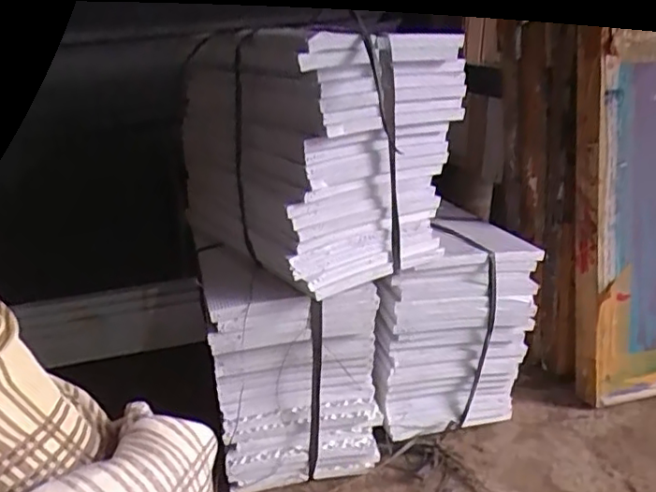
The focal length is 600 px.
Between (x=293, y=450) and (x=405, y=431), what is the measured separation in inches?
5.45

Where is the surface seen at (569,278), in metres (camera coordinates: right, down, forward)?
(0.314, 0.042, 0.785)

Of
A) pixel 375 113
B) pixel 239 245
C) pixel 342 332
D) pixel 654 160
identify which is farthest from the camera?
pixel 654 160

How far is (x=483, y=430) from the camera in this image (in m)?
0.708

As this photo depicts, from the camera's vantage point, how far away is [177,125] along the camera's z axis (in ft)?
2.418

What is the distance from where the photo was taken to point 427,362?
26.00 inches

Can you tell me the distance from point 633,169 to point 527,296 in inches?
8.91

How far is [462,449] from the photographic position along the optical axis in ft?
2.251

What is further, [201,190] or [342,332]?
[201,190]

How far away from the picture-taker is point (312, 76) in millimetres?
500

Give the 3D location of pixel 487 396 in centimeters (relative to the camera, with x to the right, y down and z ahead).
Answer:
(18.5, 17.5, 70.2)

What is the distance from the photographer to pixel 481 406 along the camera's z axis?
70.7cm

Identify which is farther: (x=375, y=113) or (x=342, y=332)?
(x=342, y=332)

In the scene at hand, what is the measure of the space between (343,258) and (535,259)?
240mm

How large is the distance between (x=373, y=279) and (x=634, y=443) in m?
0.386

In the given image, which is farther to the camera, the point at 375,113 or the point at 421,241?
the point at 421,241

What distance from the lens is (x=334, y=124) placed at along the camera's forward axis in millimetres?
496

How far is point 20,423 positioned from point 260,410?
0.425m

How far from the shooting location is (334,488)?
636mm

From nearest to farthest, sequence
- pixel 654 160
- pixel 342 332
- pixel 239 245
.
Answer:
pixel 342 332 → pixel 239 245 → pixel 654 160

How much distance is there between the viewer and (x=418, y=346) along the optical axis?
2.124 feet

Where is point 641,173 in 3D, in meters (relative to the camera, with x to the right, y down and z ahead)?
(0.384, -0.089, 0.739)

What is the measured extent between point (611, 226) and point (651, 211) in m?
0.074
